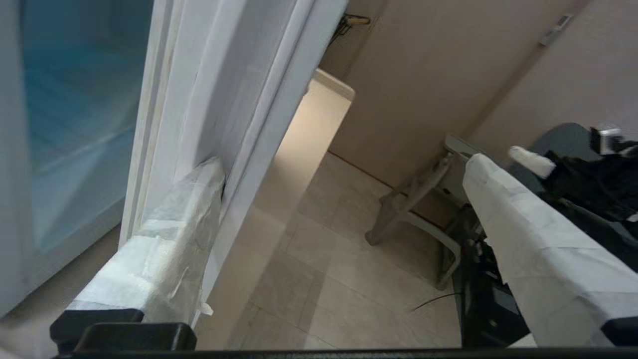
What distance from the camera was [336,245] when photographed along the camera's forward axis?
1799 millimetres

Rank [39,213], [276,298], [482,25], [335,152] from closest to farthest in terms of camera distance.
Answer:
[39,213] < [276,298] < [482,25] < [335,152]

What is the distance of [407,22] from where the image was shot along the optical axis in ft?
5.63

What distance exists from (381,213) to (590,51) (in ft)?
4.25

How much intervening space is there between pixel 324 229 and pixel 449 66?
3.676ft

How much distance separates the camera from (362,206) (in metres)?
2.16

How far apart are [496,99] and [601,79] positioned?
42.9 cm

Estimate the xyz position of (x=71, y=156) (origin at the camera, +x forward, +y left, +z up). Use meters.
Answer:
(0.310, 0.240, 0.026)

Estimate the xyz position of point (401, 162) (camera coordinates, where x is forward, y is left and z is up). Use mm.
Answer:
(2104, -532, 137)

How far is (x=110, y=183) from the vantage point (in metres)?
0.31

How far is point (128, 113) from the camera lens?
15.41 inches

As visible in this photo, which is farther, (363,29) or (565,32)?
(363,29)

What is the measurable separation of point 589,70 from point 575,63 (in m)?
0.07

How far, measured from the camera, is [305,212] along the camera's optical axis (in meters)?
1.85

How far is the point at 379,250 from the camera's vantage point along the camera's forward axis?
6.333 ft

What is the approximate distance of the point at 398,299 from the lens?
173.4cm

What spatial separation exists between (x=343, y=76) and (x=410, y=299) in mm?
1354

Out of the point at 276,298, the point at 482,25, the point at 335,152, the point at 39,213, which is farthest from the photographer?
the point at 335,152

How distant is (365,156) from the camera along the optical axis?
2.20 m

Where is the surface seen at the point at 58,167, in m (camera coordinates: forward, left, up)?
(0.296, 0.241, 0.015)

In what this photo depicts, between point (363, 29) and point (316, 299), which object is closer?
point (316, 299)

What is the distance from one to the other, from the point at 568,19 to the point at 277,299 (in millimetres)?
1777
